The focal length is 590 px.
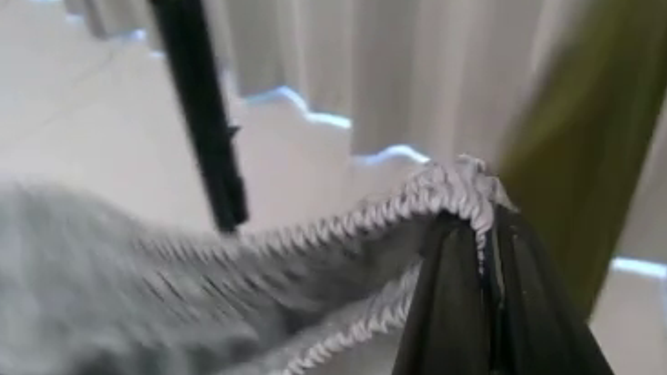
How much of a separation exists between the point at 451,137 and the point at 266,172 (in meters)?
0.448

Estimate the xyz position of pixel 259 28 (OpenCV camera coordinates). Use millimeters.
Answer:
(-171, -387, 1519)

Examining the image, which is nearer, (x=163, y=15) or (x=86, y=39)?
(x=163, y=15)

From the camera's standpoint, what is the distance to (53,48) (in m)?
1.830

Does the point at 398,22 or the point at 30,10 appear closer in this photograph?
the point at 398,22

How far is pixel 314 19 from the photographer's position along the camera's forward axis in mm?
1389

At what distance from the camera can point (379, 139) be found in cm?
144.7

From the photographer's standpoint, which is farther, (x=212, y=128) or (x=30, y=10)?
(x=30, y=10)

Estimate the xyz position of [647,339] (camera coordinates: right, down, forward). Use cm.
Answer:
(63.2, 30.5, 108.0)

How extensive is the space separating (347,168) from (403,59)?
1.008 ft

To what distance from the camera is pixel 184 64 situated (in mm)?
579

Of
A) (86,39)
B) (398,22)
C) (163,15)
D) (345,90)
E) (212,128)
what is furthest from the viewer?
(86,39)

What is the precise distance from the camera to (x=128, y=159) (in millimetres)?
1499

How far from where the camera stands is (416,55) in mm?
1272

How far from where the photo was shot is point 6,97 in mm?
1673

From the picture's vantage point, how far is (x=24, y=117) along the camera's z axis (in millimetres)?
1613

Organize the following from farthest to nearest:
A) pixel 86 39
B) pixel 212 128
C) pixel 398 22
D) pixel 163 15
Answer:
pixel 86 39 → pixel 398 22 → pixel 212 128 → pixel 163 15

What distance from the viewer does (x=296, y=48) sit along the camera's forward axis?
1.492m

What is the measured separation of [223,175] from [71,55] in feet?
4.357

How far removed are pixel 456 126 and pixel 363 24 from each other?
0.969 ft

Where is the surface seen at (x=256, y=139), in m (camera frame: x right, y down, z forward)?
(-0.186, -0.119, 1.541)

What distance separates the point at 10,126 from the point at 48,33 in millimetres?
423
